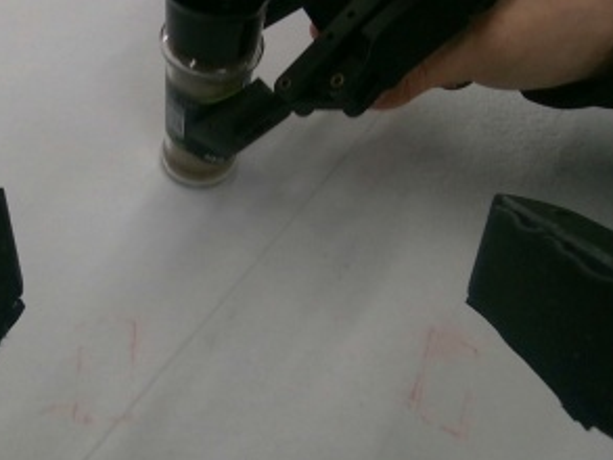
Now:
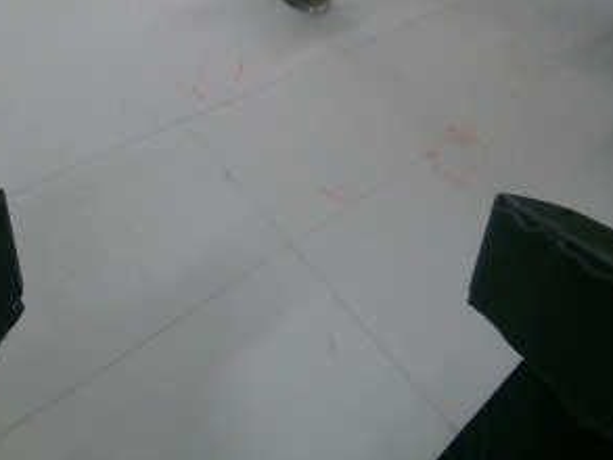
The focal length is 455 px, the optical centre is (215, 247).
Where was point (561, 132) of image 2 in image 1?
hidden
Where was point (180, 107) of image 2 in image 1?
[60, 454]
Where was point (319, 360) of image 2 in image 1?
out of view
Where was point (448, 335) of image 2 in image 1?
out of view
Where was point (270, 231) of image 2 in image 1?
out of view
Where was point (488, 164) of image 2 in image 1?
[487, 374]
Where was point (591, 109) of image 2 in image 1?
hidden
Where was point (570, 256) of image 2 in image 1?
on the gripper
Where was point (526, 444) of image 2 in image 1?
out of view
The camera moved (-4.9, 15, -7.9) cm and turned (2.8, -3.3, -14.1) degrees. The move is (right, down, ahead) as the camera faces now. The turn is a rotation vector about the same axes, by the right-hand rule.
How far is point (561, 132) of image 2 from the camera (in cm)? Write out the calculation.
Match in image 1: hidden, so can't triangulate
Depth by eye ~ 30.4 cm
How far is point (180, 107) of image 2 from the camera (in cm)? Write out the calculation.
Match in image 1: (60, 454)
Lens distortion: small
Corrected for the turn = (60, 454) rotated by (-2.8, 3.3, 14.1) degrees = (37, 435)
Parallax in y = 435 - 107 = 328 px
Pixels from centre = 435 - 247 = 188 px
Depth = (focal length * move down - pixels from centre * move ahead) / parallax = (455 * 15 - 188 * (-7.9)) / 328 = (6825 - (-1485.2)) / 328 = 8310.2 / 328 = 25.3 cm
